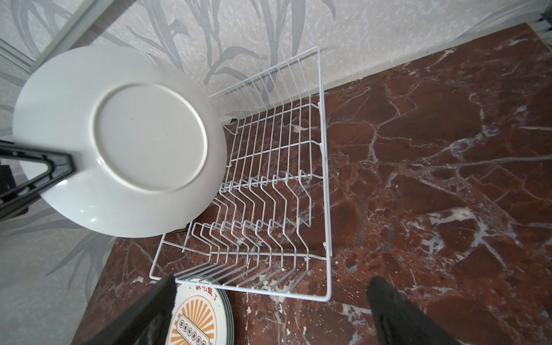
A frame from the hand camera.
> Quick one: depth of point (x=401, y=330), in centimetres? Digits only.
7.1
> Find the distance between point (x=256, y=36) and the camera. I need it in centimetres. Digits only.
47.2
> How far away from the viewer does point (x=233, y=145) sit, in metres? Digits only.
0.592
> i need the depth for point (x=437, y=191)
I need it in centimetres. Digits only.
30.5
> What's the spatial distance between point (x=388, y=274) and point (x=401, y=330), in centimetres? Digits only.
26.9
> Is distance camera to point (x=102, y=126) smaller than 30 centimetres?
yes
